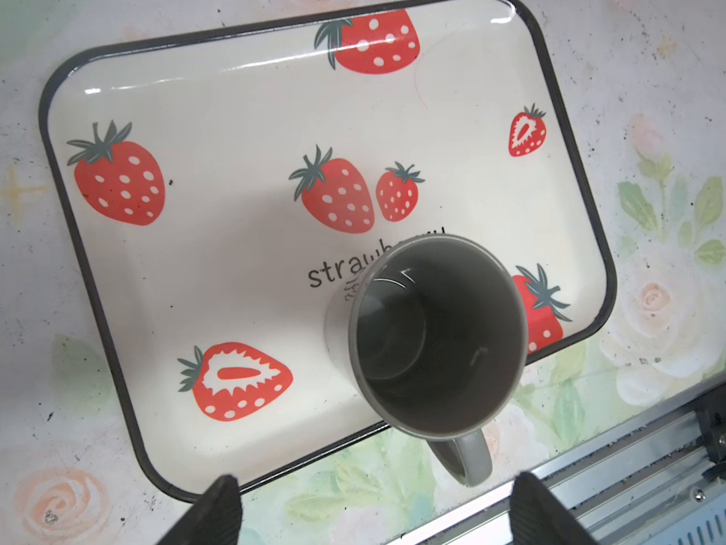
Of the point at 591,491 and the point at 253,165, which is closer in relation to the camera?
the point at 253,165

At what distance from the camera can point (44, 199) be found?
240 millimetres

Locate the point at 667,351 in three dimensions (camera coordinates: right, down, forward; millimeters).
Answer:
(267, 64, 318)

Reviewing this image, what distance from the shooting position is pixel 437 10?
0.29 metres

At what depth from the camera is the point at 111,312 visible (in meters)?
0.23

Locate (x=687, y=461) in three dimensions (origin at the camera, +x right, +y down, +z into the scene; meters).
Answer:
(0.281, 0.153, 0.312)

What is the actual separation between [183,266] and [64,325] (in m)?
0.07

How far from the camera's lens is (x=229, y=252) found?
25.4cm

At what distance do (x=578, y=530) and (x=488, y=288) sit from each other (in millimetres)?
113

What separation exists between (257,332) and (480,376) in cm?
14.5

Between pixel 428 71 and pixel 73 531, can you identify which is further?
pixel 428 71

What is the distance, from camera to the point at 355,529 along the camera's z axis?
0.833 feet

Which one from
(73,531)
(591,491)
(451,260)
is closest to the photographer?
(451,260)

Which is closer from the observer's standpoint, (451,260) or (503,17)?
(451,260)

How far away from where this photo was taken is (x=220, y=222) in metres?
0.26

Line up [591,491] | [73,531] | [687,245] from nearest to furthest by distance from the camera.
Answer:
[73,531] < [591,491] < [687,245]

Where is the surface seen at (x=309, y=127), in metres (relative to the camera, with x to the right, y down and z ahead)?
(-0.037, -0.096, 0.274)

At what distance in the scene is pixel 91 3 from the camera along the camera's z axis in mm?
258

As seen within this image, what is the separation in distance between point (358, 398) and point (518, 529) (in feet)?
0.57

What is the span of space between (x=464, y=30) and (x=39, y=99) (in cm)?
29.8

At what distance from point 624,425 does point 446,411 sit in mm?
226

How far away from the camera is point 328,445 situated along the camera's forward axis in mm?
253

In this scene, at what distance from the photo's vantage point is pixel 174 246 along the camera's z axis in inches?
9.75
